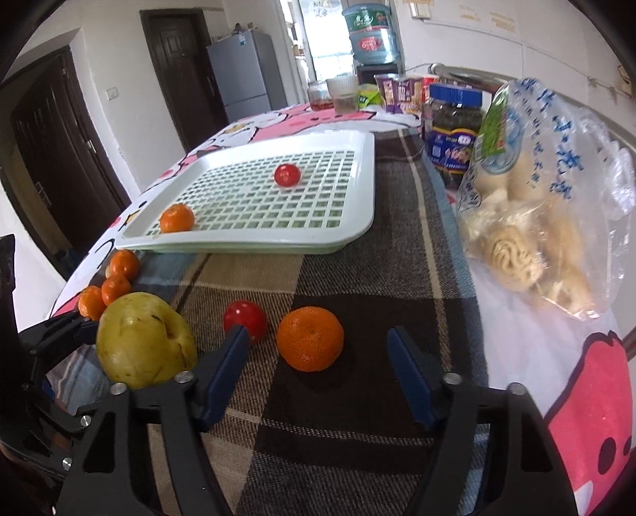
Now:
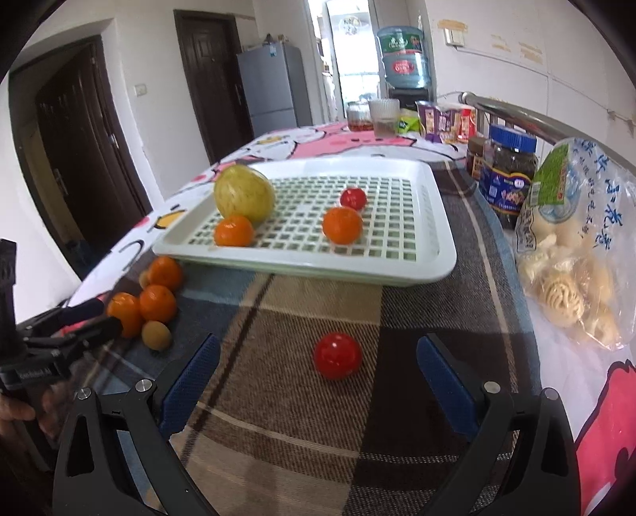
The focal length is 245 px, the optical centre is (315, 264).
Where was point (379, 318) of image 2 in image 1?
[294, 286]
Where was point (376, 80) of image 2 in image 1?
[350, 59]
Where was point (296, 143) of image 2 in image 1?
[257, 128]
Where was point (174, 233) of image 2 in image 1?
[133, 227]
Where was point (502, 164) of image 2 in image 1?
[442, 122]
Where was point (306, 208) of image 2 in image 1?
[247, 189]
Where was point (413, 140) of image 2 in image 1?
[373, 113]
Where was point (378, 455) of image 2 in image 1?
[279, 422]
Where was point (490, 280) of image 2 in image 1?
[427, 242]
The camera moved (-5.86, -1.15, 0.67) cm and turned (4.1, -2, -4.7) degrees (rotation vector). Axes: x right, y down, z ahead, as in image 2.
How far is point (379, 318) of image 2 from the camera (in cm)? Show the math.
In image 1: (294, 286)
Lens distortion: small
With the camera's turn undone = (294, 286) rotated by (-4.1, 2, 4.7) degrees = (300, 302)
Disparity in x = 300 − 379 = -79 px
Pixels from centre = 300 − 315 = -15 px
Depth = (focal length × move right − pixels from centre × move ahead) / disparity = (245 × (-5.86) − (-15) × 0.67) / (-79) = (-1435.7 − (-10.05)) / (-79) = -1425.65 / (-79) = 18.0 cm
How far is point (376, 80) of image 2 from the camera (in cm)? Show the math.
In image 1: (350, 59)
Lens distortion: too large to triangulate
Estimated depth ≈ 236.6 cm
